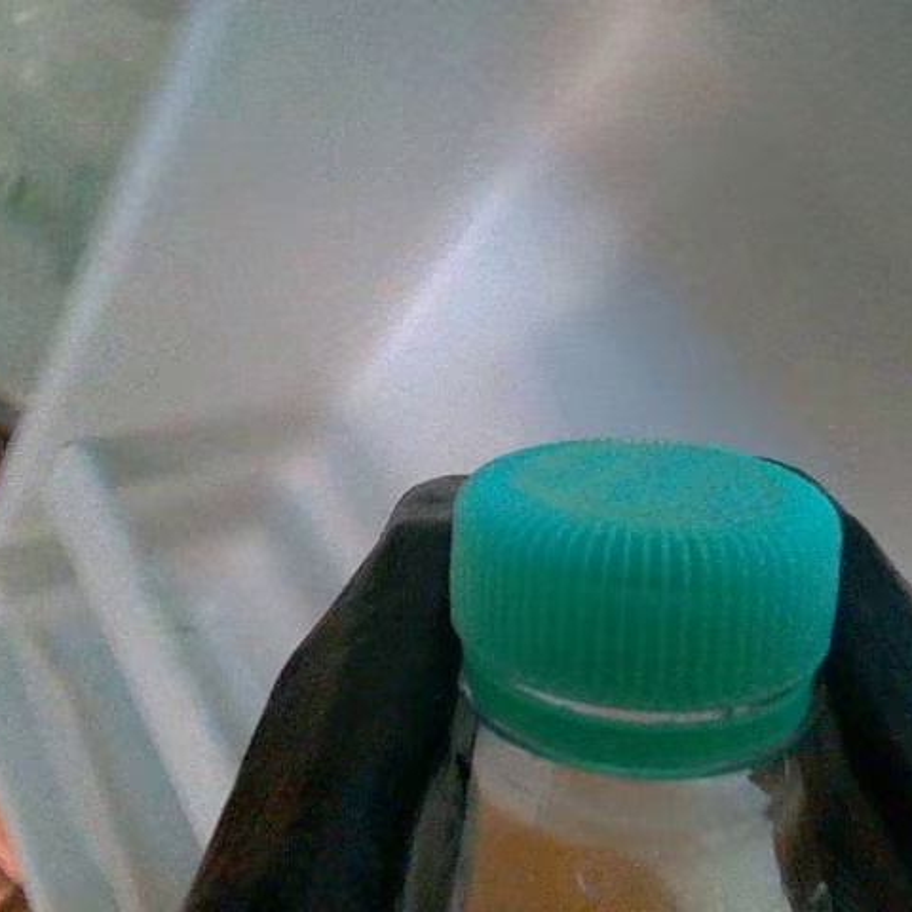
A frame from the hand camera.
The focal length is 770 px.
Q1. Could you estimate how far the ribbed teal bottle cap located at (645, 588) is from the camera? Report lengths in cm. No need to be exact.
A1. Approx. 6cm.

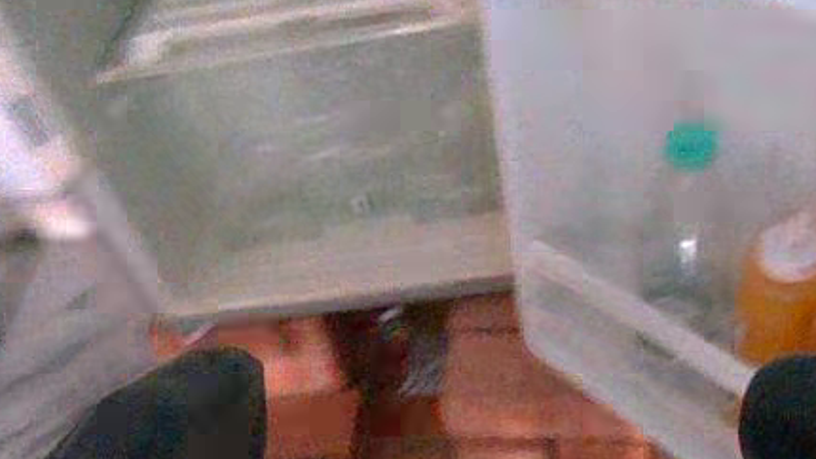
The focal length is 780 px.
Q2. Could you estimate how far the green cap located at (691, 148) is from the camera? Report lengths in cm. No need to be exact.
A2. Approx. 47cm.

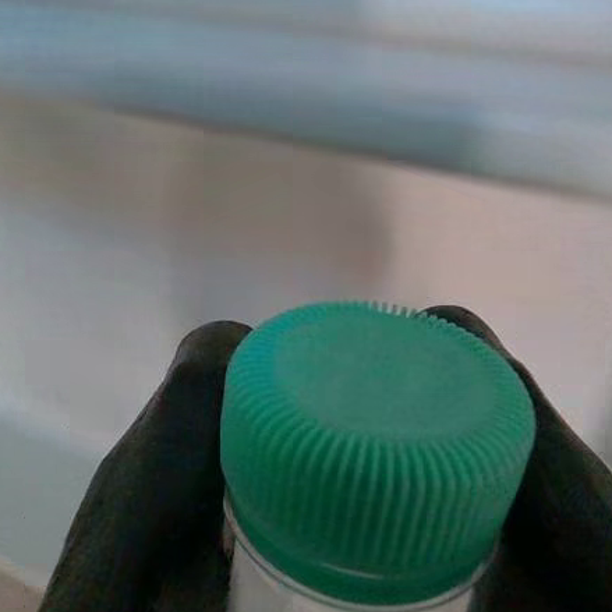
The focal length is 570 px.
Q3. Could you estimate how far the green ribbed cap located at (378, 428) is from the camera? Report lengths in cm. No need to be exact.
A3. Approx. 6cm.

